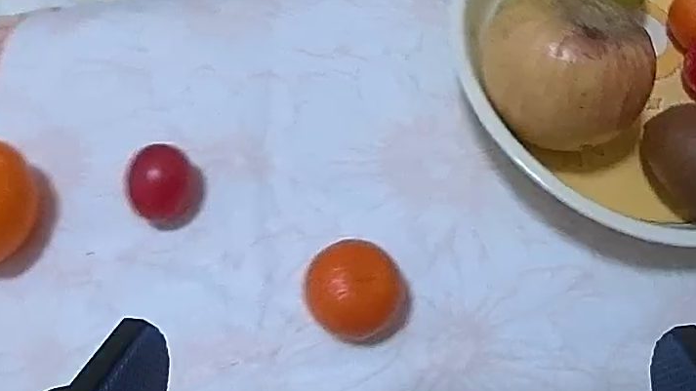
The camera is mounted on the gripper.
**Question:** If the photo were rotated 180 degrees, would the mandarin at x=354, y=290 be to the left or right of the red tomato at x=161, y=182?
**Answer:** Left.

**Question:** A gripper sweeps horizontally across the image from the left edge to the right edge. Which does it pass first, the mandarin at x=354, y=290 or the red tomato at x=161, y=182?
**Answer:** The red tomato.

